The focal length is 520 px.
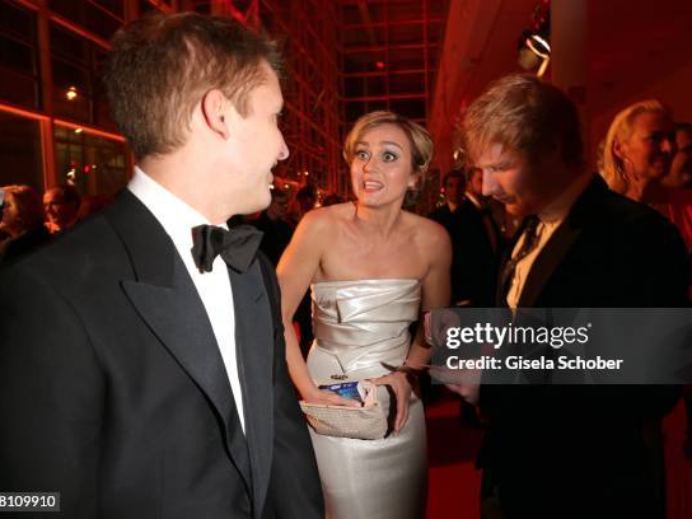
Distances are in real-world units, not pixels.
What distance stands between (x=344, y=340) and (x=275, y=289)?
98cm

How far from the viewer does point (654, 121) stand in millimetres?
2392

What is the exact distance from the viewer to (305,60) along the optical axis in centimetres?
1545

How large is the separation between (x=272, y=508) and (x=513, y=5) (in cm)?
653

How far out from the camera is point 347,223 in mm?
2135

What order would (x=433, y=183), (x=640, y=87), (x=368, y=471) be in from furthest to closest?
(x=433, y=183) → (x=640, y=87) → (x=368, y=471)

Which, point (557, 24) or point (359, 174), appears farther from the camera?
point (557, 24)

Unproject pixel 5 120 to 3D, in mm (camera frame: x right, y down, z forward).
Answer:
(-3442, -1410, 5370)

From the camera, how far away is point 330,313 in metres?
2.11

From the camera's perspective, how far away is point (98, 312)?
0.75 meters

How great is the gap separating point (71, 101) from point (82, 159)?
72 centimetres

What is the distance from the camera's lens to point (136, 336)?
2.59 feet

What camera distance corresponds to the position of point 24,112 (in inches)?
218

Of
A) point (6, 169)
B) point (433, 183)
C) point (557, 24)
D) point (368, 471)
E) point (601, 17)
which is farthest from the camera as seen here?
point (433, 183)

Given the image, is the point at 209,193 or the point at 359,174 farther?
the point at 359,174

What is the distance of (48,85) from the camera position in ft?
19.2

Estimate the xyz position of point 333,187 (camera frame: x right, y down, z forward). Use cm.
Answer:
(-52, -316, 2287)

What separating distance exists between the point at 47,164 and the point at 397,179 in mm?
5331

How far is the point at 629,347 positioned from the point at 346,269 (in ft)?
3.81

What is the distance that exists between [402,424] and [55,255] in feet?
5.03

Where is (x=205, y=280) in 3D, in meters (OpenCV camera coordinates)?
(-0.25, 0.04, 0.95)

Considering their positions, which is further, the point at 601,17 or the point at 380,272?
the point at 601,17

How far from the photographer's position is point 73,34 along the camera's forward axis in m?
6.26
